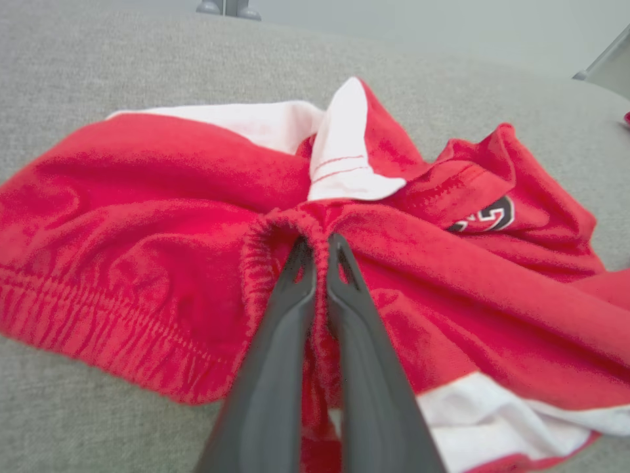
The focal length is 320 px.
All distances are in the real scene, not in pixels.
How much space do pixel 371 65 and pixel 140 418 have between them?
0.866 feet

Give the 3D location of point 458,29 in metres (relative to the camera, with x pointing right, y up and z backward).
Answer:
(0.304, 0.439, -0.653)

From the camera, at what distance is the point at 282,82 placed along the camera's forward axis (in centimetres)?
20.0

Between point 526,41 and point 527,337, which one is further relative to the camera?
point 526,41

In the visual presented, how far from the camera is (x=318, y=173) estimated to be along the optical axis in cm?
11.8

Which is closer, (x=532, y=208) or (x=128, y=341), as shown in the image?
(x=128, y=341)

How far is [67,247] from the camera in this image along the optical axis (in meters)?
0.100

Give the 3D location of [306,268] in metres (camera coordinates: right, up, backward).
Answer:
(-0.002, -0.009, -0.090)

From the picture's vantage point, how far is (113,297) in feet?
0.336

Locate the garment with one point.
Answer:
(141, 210)

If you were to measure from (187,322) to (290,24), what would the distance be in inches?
23.89

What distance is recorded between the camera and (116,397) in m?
0.098

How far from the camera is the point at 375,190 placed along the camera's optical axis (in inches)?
4.62

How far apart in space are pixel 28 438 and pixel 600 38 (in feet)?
3.968

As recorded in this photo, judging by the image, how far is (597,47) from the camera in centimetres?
79.5

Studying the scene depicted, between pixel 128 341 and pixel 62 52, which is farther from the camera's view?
pixel 62 52

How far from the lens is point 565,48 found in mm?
774
